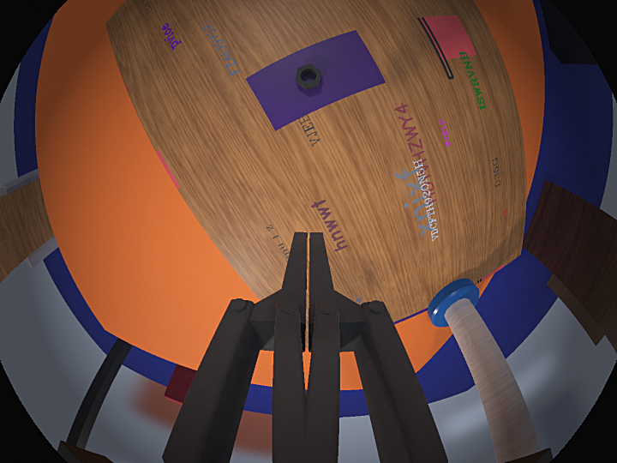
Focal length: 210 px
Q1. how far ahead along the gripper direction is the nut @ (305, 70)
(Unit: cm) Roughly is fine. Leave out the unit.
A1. 9

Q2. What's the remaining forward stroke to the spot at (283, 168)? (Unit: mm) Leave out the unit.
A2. 96

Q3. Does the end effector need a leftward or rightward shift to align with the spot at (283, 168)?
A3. left

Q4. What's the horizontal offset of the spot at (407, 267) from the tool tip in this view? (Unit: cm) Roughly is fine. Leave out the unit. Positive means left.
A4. -12

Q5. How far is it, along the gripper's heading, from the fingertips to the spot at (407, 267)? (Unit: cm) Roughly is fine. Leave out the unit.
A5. 9

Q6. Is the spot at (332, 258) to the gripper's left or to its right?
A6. right

